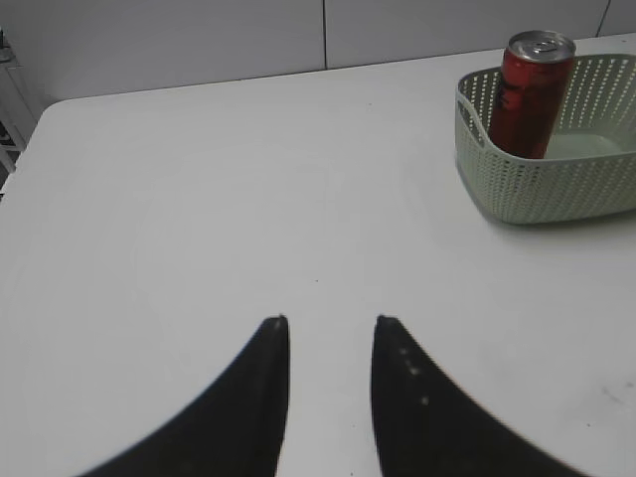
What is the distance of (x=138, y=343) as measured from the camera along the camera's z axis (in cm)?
38.0

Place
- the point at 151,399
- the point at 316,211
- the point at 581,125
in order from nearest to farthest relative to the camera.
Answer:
the point at 151,399 → the point at 316,211 → the point at 581,125

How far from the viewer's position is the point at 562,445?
32.0 centimetres

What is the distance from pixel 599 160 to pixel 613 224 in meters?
0.105

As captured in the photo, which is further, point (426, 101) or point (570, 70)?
point (426, 101)

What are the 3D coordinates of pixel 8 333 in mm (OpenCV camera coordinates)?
(-246, 88, 392)

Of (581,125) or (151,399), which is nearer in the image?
(151,399)

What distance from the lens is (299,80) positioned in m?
0.664

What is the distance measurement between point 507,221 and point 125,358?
1.120ft

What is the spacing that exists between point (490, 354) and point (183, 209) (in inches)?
12.24

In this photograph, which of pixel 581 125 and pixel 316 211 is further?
pixel 581 125

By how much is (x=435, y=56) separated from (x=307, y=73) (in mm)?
189

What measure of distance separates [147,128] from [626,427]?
0.552 metres

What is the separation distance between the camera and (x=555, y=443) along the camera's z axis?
321mm

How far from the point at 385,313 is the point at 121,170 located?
1.089 feet

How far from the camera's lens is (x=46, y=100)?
2.165 ft

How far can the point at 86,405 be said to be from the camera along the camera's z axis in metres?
0.347

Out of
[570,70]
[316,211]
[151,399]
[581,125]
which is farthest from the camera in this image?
[581,125]

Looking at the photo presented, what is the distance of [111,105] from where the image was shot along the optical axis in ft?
2.092

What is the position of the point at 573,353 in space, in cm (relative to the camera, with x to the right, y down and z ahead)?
(19.0, 9.7, 36.6)

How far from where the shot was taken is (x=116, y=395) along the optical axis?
0.352m

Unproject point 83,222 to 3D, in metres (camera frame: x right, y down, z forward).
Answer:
(-0.228, 0.000, 0.481)

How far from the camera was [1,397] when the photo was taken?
354 millimetres
